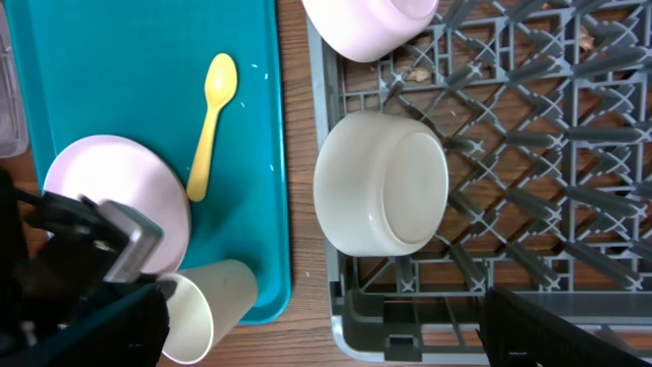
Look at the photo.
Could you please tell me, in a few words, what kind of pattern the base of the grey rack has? A criss-cross lattice pattern
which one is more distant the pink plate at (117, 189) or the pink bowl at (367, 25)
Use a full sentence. Of the pair the pink plate at (117, 189) and the pink bowl at (367, 25), the one farther out is the pink plate.
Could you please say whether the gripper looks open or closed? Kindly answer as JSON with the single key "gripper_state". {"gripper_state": "open"}
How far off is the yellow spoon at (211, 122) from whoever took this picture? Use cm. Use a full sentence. The scene depth at the yellow spoon at (211, 122) is 34.5 cm.
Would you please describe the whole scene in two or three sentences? A teal tray and a grey dish rack sit side by side on a brown wooden surface. The tray holds a yellow spoon and a pale pink round dish, with a whitish cup at its lower edge, while a cream bowl and a pink dish rest in the rack. Dark parts of a gripper show along the lower part of the view.
